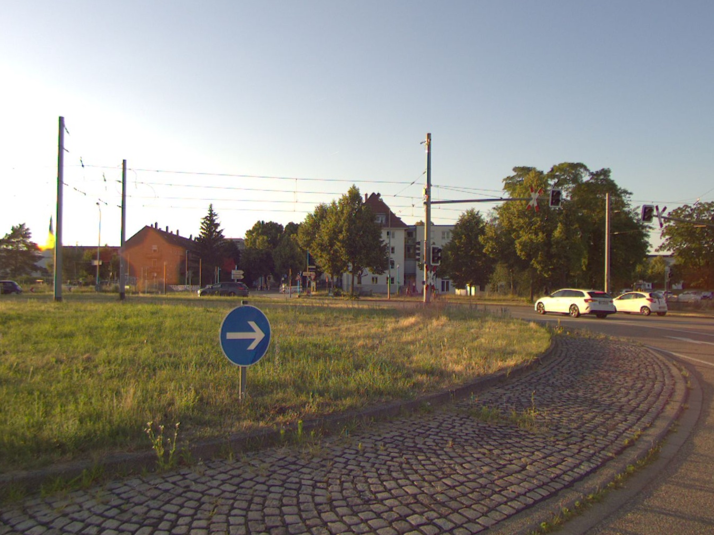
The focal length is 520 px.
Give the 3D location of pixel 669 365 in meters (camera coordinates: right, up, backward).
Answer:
(5.40, -1.64, -9.63)

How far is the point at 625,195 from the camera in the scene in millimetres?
62518

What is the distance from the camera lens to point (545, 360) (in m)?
9.20

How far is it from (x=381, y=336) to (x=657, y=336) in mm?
9312

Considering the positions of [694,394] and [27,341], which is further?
[27,341]

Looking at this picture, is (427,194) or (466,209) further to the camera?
(466,209)

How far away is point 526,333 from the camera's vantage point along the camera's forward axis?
12.8 meters

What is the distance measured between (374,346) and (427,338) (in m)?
2.17

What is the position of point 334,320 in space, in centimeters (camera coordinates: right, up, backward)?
(-65, -144, -1470)

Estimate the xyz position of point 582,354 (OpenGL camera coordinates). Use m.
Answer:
(4.19, -1.58, -10.18)

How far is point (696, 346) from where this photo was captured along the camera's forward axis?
13379 millimetres

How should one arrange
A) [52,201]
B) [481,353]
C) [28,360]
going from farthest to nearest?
[52,201] → [481,353] → [28,360]

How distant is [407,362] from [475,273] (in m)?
55.9

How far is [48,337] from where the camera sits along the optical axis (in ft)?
27.2

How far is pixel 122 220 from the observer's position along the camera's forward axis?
31895mm

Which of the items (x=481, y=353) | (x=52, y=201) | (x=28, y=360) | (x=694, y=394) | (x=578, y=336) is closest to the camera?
(x=28, y=360)

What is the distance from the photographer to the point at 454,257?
60896 mm

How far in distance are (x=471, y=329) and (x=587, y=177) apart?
153 ft

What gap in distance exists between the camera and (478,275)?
61.6 m

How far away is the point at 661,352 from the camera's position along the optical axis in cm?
1198

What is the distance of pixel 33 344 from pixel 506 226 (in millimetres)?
45829

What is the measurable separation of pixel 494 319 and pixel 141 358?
1189 centimetres
